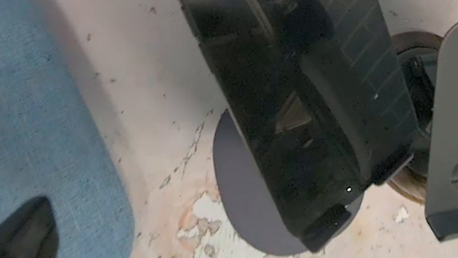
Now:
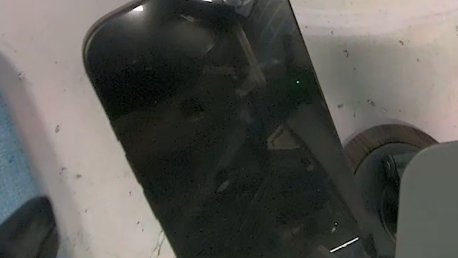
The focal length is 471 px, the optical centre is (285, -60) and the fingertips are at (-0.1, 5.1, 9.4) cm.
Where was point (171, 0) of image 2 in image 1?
out of view
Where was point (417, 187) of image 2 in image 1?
[452, 64]
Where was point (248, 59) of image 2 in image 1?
out of view
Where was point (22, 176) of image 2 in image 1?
[60, 73]
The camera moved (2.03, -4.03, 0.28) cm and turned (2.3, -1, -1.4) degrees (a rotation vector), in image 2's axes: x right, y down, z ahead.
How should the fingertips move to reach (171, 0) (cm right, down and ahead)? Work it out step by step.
In image 1: out of view, so can't triangulate
Depth by eye: about 15.8 cm
Right of the camera: about -3.8 cm
Down from the camera: about 1.8 cm
From the fingertips = (right, down, depth) - fingertips = (-3.8, 1.8, 15.8) - (-0.1, 5.1, 9.4) = (-3.7, -3.3, 6.4) cm
Between the fingers? no
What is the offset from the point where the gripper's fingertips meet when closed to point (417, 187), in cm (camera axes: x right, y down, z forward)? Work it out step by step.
In image 1: (452, 64)
Lens distortion: small, but non-square pixels can throw off triangulation
Depth by eye: about 20.5 cm
Right of the camera: about 5.8 cm
Down from the camera: about 10.0 cm
From the fingertips = (right, down, depth) - fingertips = (5.8, 10.0, 20.5) - (-0.1, 5.1, 9.4) = (5.9, 4.9, 11.1) cm
Between the fingers? no
